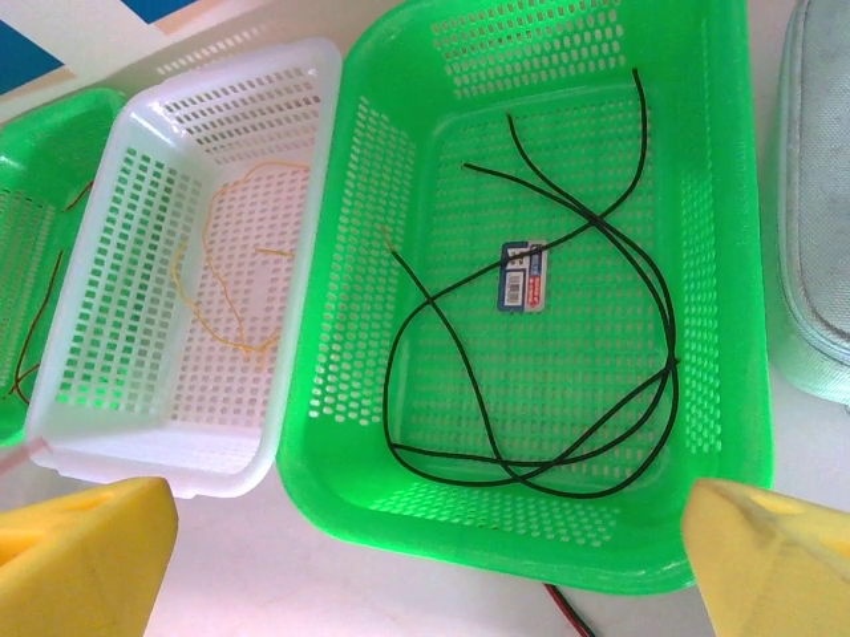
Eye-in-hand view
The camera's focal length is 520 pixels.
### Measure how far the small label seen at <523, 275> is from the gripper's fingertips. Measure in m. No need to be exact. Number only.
0.31

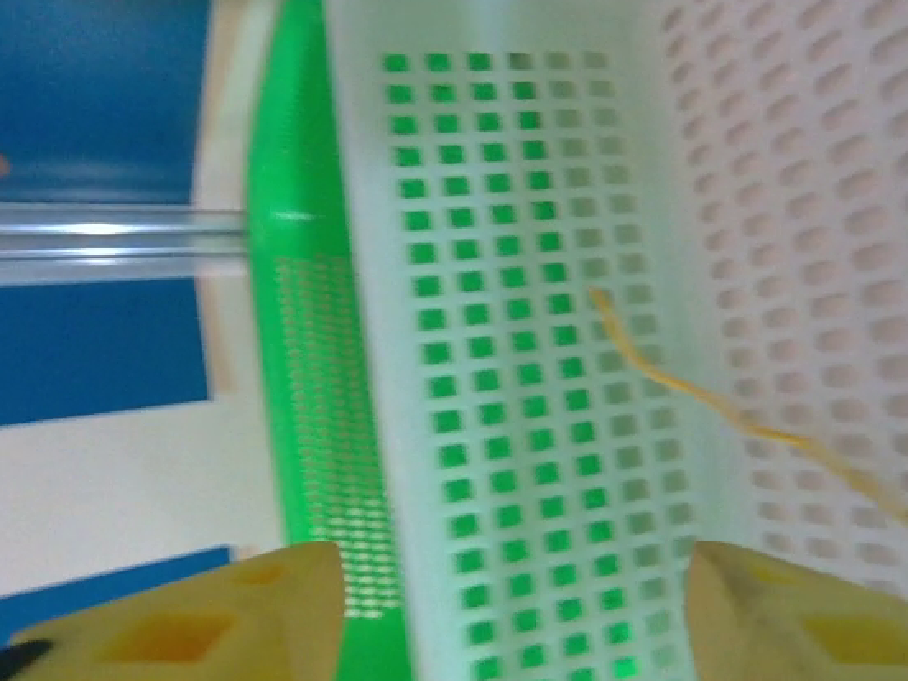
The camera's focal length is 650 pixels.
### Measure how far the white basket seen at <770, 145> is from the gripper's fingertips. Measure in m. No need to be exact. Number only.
0.14

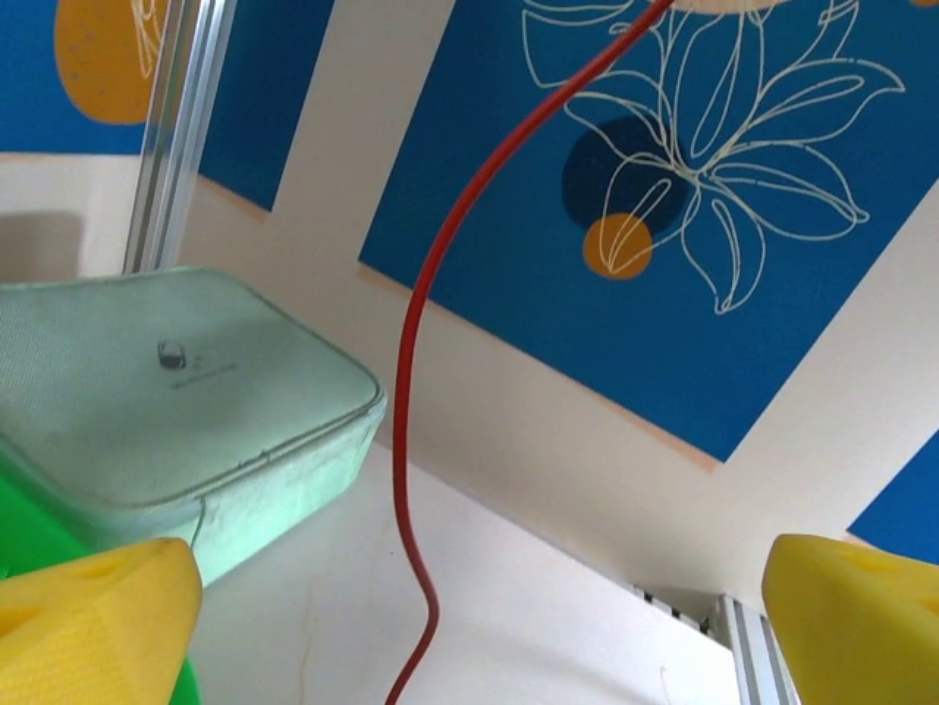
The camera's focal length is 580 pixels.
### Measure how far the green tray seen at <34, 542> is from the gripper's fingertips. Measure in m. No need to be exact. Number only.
0.25

